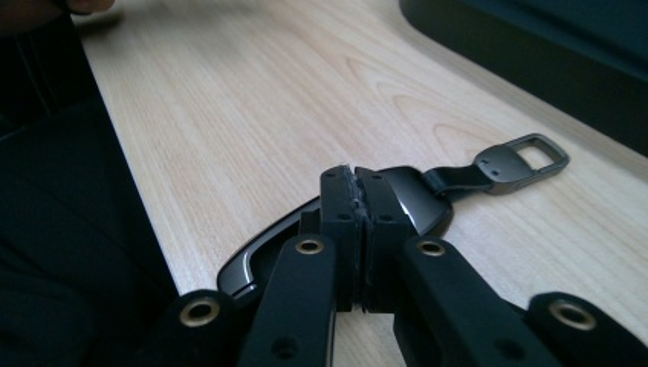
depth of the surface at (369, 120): 0.173 meters.
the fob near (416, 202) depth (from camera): 0.106 meters.
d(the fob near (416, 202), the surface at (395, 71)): 0.117 meters.
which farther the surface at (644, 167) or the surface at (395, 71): The surface at (395, 71).
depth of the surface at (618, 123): 0.148 meters.
